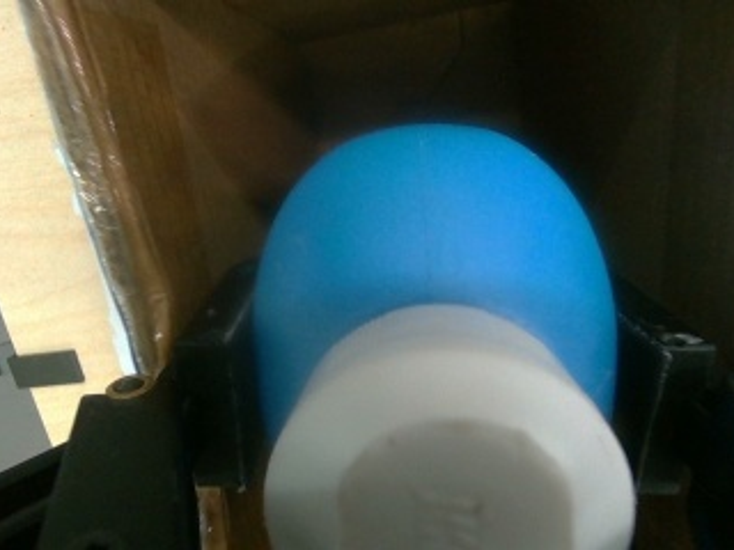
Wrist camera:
Looking at the spot at pixel column 416, row 111 and the spot at pixel column 40, row 310, the one further back is the spot at pixel column 40, row 310.
Taking the spot at pixel column 680, row 452 as the reference, the spot at pixel column 508, row 113 is farther away by five inches.
The spot at pixel column 657, row 429 has a depth from the camera of three inches.
Measured from the camera, the spot at pixel column 8, row 324 is eleven inches away.
Seen from the camera, the spot at pixel column 464, row 92 lies at a depth of eight inches.
The real-world distance between the spot at pixel column 464, row 92 and the spot at pixel column 40, row 310 is approximately ten inches.
